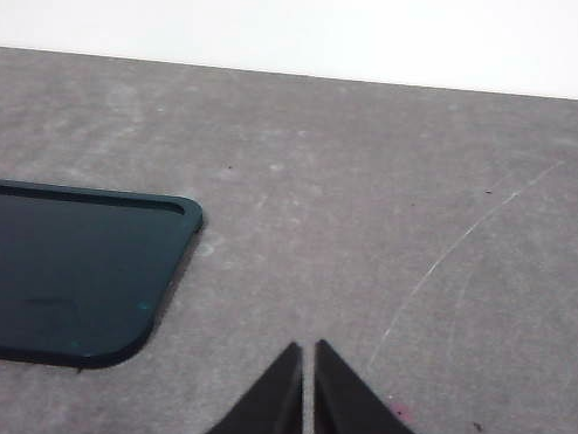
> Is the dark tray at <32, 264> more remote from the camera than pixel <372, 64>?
no
